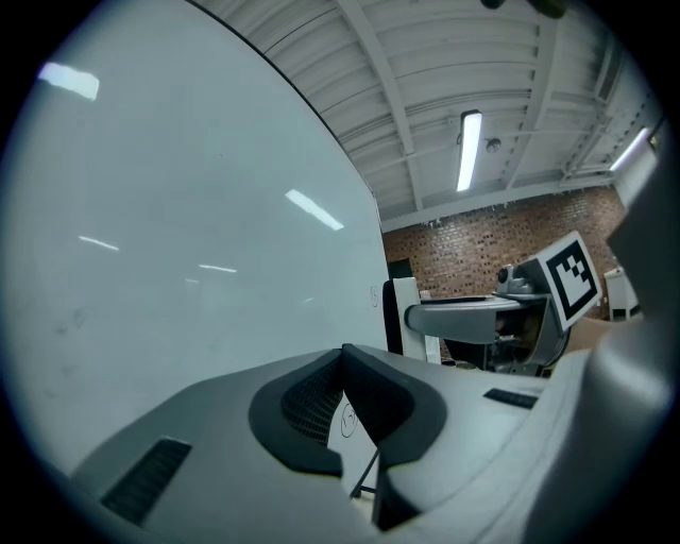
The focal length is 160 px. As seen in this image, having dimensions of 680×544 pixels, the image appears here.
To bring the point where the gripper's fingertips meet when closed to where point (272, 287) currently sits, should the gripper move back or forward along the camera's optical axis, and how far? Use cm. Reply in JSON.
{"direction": "forward", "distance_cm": 4.1}

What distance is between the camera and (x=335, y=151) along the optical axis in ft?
1.251

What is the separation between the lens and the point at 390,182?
185.6 cm

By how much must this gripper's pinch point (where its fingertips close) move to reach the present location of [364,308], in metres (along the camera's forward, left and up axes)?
(0.236, -0.045, -0.030)

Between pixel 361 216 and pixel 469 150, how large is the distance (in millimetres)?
1520

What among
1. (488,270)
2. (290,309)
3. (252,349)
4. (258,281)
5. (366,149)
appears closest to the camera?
(252,349)

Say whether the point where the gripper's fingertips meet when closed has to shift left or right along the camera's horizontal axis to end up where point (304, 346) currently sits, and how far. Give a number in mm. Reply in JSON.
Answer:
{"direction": "left", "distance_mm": 49}

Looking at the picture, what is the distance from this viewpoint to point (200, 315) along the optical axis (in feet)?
0.290

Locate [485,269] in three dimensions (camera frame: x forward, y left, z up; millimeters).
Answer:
(1732, -1933, 20)

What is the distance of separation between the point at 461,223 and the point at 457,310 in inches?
100.48

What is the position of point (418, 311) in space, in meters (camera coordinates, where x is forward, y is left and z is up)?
(0.130, -0.067, -0.036)

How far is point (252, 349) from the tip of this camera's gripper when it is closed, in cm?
8.3

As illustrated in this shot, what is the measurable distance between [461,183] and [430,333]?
6.860 ft

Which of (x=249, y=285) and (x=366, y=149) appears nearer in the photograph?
(x=249, y=285)

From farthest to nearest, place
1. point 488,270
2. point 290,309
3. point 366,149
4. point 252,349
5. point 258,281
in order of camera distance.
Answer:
point 488,270
point 366,149
point 290,309
point 258,281
point 252,349

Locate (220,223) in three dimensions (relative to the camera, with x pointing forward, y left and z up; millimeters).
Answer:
(112, 99, 39)

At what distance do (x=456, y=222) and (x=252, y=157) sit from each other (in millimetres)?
2601

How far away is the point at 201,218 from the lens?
0.098 meters

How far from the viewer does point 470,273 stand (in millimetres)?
1829

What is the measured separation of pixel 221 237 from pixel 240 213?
33mm

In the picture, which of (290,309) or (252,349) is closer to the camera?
(252,349)

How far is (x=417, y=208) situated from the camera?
222.6 centimetres

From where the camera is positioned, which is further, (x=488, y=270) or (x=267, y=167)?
(x=488, y=270)

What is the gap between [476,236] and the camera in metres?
1.823

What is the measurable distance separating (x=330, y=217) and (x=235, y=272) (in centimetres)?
20.6

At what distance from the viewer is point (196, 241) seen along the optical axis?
0.093m

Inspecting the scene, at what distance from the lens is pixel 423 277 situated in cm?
211.8
